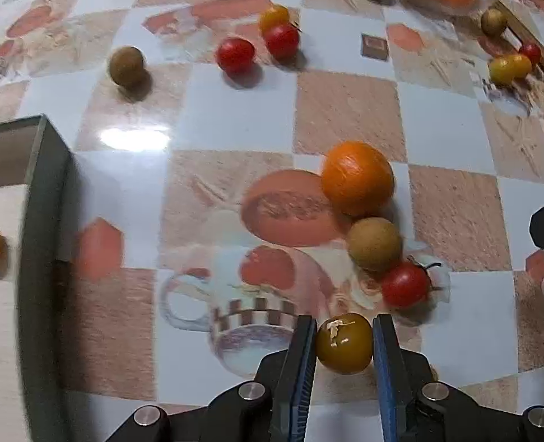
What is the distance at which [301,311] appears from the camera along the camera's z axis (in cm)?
15.7

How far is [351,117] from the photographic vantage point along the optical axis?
192 millimetres

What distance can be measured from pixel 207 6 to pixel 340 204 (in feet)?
0.60

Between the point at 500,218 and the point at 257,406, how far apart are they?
0.602 ft

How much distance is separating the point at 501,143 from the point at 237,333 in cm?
20.7

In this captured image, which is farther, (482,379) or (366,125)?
(366,125)

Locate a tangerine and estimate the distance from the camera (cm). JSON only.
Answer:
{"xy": [357, 178], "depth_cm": 14.6}

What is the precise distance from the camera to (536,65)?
23.1 cm

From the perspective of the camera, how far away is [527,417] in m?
0.05

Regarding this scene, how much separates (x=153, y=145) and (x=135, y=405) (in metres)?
0.13

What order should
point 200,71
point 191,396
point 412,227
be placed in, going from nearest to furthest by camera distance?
point 191,396
point 412,227
point 200,71

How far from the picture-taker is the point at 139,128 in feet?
0.60

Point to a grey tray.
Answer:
(48, 190)

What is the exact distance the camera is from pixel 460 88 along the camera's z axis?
0.21m

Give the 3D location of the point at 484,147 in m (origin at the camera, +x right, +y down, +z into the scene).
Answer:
(0.138, -0.051, 0.193)

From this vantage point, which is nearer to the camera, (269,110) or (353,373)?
(353,373)

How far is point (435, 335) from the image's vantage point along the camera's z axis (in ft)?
0.51

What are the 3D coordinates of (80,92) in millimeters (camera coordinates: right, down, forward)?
(-130, -83, 191)

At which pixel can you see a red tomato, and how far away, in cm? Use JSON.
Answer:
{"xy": [405, 283], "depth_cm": 14.3}

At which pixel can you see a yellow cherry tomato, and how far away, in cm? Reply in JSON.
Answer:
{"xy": [343, 342], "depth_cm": 11.1}

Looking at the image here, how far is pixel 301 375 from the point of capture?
3.26 inches

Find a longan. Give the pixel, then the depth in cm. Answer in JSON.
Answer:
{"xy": [374, 244], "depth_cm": 14.6}
